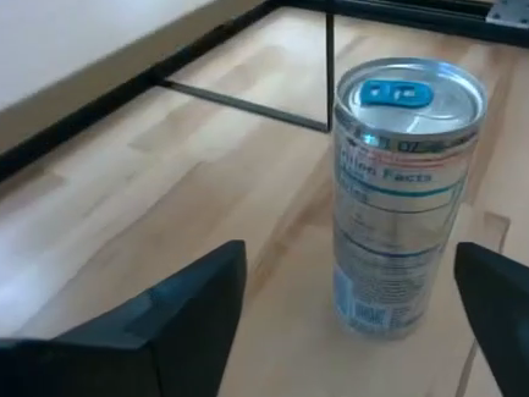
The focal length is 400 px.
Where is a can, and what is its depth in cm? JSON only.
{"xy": [403, 198], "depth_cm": 14.2}
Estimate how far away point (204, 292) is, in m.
0.076
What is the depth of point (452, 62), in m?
0.431
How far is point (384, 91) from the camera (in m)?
0.141
